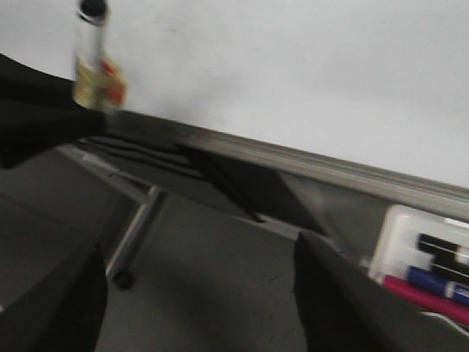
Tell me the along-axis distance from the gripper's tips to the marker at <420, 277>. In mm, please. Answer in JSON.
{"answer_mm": 201}
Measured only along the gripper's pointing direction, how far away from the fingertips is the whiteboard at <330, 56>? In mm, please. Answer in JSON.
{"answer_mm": 157}
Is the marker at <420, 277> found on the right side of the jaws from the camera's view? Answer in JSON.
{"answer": true}
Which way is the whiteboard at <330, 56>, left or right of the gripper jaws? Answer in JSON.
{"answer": "right"}
